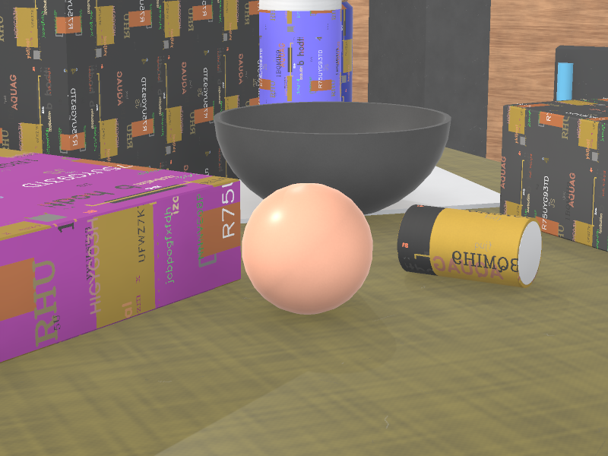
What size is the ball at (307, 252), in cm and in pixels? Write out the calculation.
Real size ~ 5.6 cm
Edge pixels: (307, 183), (307, 314)
Size in the image = 314 - 183 = 131 px
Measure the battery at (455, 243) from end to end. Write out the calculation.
Real size ~ 6.8 cm
Edge pixels: (397, 236), (541, 254)
Size in the image = sqrt((541 - 397)**2 + (254 - 236)**2) = 145 px
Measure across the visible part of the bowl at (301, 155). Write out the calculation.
Real size ~ 12.2 cm
Edge pixels: (222, 151), (437, 162)
Size in the image = sqrt((437 - 222)**2 + (162 - 151)**2) = 215 px
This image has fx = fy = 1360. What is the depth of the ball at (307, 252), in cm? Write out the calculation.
Depth = focal length * real size / size in the image = 1360 * 5.6 / 131 = 58.1 cm
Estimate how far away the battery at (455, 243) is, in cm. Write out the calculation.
Depth = focal length * real size / size in the image = 1360 * 6.8 / 145 = 63.8 cm
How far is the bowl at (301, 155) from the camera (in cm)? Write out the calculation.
Depth = focal length * real size / size in the image = 1360 * 12.2 / 215 = 77.2 cm
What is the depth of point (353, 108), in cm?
85.5
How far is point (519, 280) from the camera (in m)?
0.62
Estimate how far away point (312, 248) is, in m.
0.56
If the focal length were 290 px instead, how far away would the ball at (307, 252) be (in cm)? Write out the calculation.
Depth = focal length * real size / size in the image = 290 * 5.6 / 131 = 12.4 cm
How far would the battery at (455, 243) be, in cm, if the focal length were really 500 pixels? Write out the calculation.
Depth = focal length * real size / size in the image = 500 * 6.8 / 145 = 23.4 cm
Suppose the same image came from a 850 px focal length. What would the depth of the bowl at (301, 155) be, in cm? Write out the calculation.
Depth = focal length * real size / size in the image = 850 * 12.2 / 215 = 48.2 cm
